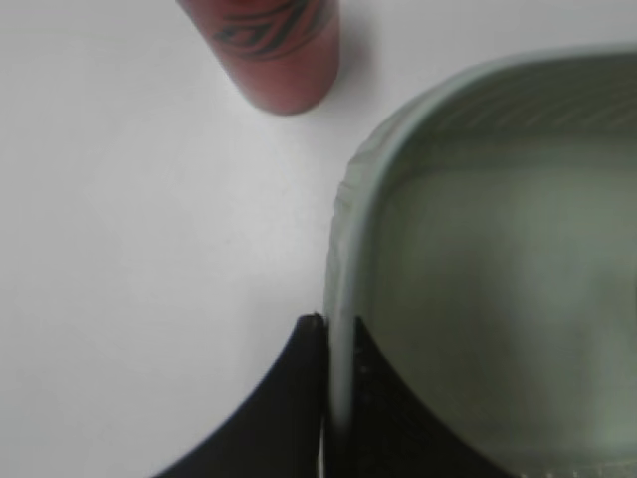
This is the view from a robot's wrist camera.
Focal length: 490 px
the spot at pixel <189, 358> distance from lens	25cm
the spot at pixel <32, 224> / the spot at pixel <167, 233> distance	7cm
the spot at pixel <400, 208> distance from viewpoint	18cm
